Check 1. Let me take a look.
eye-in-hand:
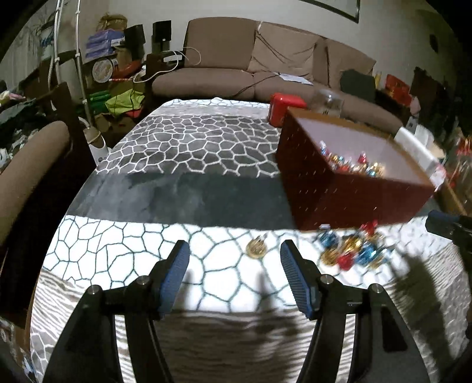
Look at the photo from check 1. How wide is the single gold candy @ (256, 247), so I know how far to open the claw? around 2.2 centimeters
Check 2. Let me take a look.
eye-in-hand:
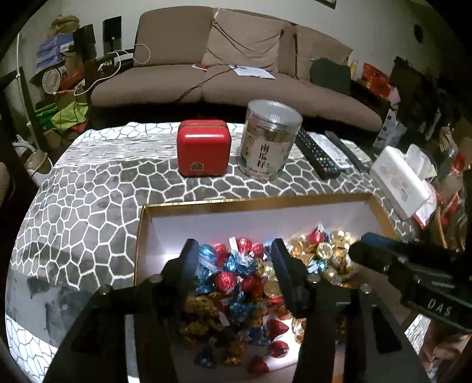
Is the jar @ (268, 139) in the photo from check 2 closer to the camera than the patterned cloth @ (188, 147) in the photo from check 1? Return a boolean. true
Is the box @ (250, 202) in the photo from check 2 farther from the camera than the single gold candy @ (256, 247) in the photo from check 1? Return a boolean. false
